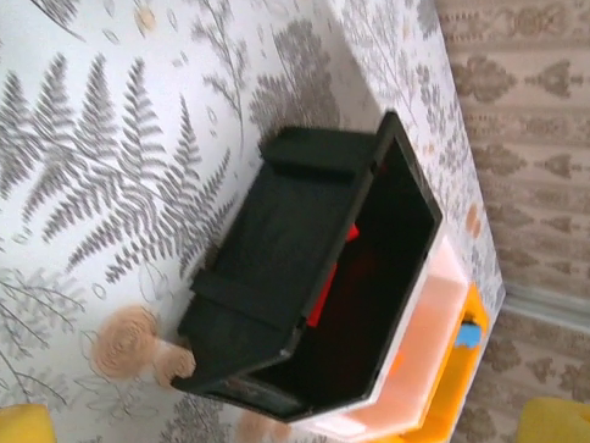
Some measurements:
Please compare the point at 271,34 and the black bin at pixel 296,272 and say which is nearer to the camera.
the black bin at pixel 296,272
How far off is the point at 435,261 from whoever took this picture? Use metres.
0.411 metres
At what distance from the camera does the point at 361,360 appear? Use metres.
0.313 metres
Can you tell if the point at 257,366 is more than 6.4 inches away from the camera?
yes
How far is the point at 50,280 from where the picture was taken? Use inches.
8.0 inches
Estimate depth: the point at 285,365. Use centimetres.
33.5 centimetres
